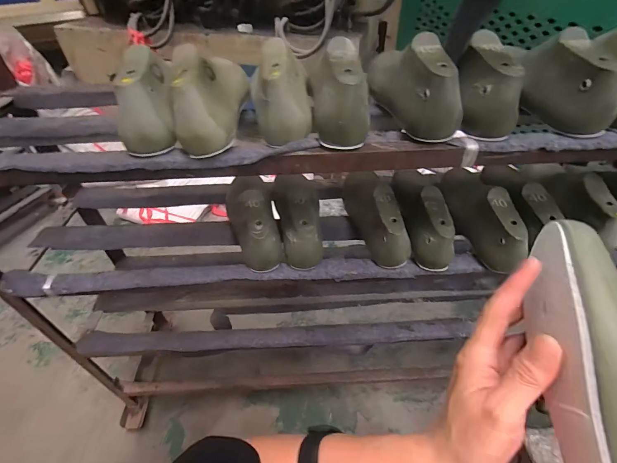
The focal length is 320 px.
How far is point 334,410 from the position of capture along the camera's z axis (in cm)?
95.6

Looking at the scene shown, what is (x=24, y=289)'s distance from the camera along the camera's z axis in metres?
0.50

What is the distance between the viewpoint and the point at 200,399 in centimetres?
96.2

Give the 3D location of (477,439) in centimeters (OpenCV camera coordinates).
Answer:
(11.0, 13.5, 21.0)

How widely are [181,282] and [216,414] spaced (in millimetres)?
623

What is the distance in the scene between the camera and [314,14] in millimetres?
1321

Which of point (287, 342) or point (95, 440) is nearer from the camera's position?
point (287, 342)

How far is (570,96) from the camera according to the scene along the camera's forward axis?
0.37 metres

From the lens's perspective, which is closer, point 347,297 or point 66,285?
point 66,285

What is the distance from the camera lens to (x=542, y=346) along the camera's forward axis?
20.9cm

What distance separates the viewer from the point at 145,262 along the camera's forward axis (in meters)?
0.85

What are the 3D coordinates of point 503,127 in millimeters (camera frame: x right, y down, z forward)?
(220, -117, 365)

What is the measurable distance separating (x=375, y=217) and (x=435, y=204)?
0.10 metres

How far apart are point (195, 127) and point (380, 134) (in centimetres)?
21.9

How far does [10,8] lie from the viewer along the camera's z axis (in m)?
1.74

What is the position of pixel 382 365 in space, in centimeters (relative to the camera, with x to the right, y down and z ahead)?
(24.1, 43.8, 106.0)

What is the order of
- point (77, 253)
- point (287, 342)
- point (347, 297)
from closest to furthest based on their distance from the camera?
point (287, 342), point (347, 297), point (77, 253)

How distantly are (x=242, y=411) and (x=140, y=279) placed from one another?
0.62m

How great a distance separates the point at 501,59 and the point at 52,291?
702 mm

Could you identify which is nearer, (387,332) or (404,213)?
(404,213)

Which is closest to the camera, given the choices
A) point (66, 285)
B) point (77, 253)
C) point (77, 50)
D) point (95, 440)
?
point (66, 285)

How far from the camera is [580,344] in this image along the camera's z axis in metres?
0.20

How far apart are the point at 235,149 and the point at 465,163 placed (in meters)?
0.27
